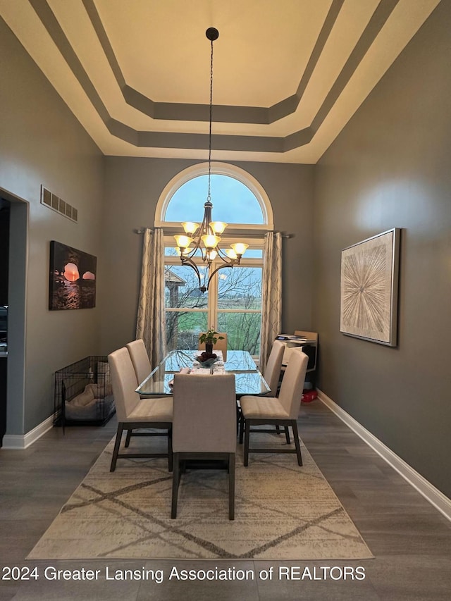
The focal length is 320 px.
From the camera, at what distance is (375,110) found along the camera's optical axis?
313cm

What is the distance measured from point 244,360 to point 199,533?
1752 millimetres

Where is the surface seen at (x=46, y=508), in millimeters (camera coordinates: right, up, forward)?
(-1167, -1358, 2082)

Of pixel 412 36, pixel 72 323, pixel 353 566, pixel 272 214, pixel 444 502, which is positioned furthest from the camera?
pixel 272 214

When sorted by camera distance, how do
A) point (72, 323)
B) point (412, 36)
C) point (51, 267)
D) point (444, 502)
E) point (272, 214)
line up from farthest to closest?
point (272, 214), point (72, 323), point (51, 267), point (412, 36), point (444, 502)

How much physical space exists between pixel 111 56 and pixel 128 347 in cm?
294

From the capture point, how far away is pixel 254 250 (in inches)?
205

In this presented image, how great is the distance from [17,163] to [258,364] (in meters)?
3.92

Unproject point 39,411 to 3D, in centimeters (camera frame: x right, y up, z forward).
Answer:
(-185, -110, 316)

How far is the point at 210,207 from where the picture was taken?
3248mm

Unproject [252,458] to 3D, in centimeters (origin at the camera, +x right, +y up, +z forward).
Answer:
(24, -139, 280)

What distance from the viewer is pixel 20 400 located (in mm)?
2896

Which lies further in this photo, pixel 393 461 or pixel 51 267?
pixel 51 267

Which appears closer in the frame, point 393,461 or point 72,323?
point 393,461

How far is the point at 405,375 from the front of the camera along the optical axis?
2.58 m

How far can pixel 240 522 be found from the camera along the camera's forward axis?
1.98 meters

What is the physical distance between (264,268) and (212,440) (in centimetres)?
330

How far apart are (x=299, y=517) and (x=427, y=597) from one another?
0.72 meters

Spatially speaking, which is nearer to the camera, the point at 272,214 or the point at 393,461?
the point at 393,461

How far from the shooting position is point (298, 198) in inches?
200

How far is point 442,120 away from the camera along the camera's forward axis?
221 cm

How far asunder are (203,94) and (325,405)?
171 inches

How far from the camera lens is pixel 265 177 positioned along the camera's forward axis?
505cm
